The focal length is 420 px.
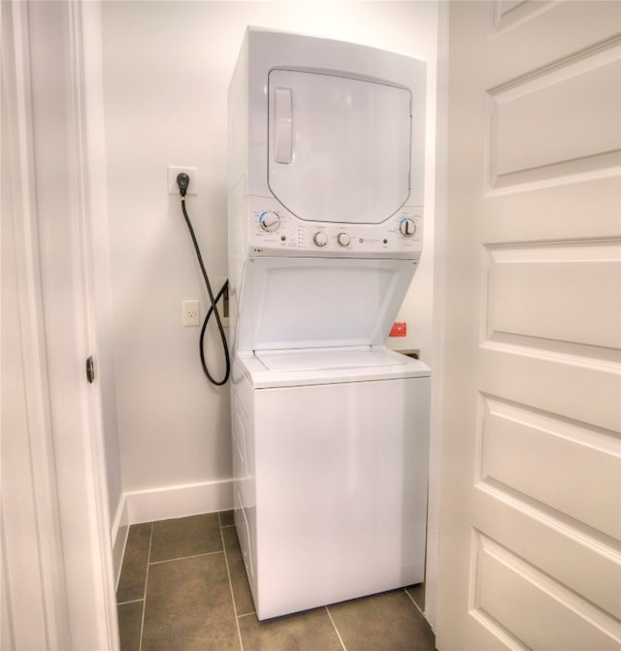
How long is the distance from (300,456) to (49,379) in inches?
29.4

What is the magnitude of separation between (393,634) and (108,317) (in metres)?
1.55

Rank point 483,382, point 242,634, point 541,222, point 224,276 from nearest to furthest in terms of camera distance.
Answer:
point 541,222
point 483,382
point 242,634
point 224,276

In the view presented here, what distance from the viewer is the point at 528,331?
3.21ft

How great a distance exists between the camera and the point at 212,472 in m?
2.02

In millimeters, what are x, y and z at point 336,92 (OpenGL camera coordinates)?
(82, 741, -1344)

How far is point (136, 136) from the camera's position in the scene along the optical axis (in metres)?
1.79

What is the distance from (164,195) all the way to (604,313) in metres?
1.67

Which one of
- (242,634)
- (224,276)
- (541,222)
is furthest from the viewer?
(224,276)

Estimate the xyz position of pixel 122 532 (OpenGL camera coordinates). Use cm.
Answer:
(-78, -86, -175)

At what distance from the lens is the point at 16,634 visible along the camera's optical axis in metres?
0.86

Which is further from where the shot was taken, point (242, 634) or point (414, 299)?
point (414, 299)

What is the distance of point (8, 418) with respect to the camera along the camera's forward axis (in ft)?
2.66

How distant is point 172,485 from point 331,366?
3.58ft

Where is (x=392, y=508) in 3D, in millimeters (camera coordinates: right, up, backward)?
(282, -631, -1453)

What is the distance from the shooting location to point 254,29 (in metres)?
1.25

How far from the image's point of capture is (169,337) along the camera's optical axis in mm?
1910

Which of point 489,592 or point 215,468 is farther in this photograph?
point 215,468

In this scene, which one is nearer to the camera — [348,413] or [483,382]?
[483,382]

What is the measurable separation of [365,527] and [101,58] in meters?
2.06

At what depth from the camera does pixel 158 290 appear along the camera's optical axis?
188 centimetres

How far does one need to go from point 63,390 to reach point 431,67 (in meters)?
2.14

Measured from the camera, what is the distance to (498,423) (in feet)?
3.48
